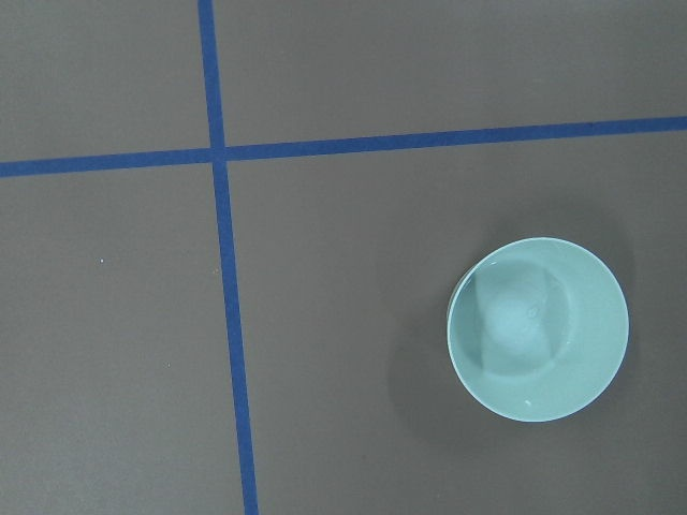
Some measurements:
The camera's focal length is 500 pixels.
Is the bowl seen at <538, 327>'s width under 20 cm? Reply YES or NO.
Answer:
YES.
